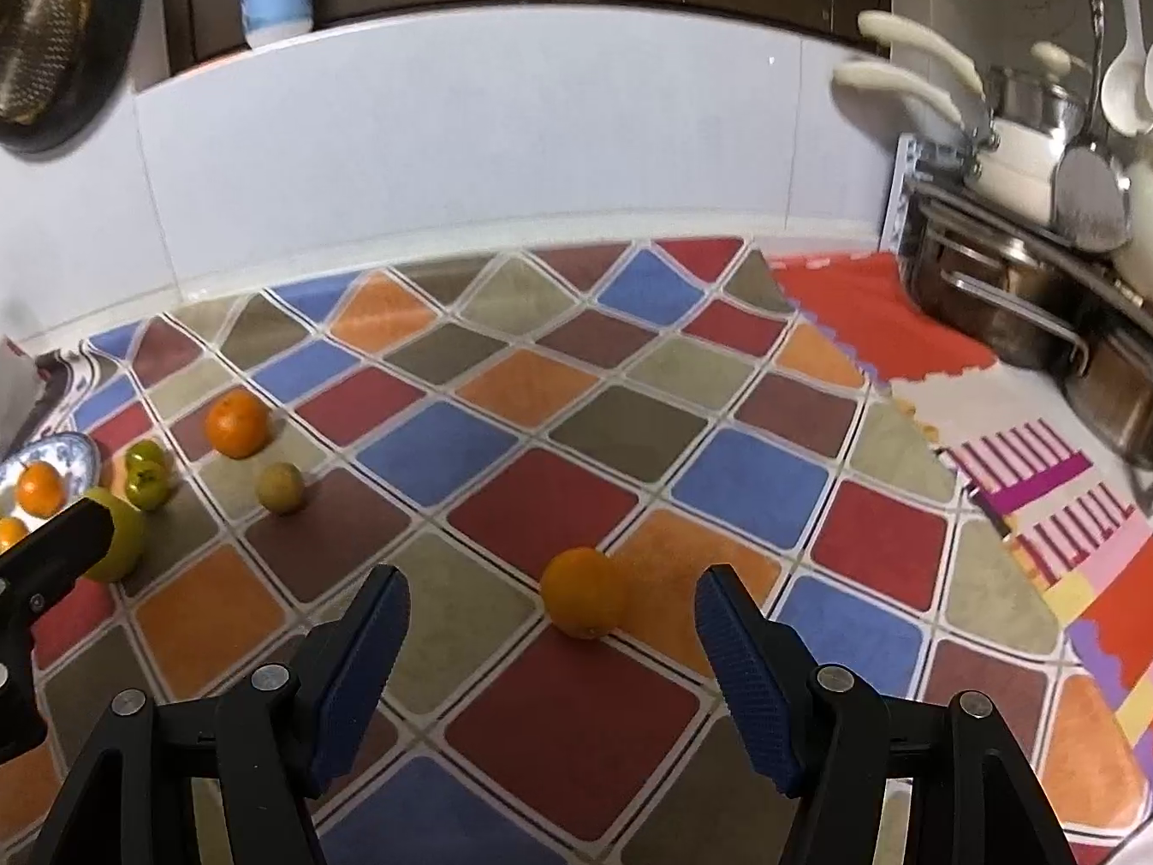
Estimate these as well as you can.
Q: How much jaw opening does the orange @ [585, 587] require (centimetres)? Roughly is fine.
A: 3
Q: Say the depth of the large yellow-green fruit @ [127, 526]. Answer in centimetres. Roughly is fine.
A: 20
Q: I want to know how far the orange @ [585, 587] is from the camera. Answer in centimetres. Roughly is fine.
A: 19
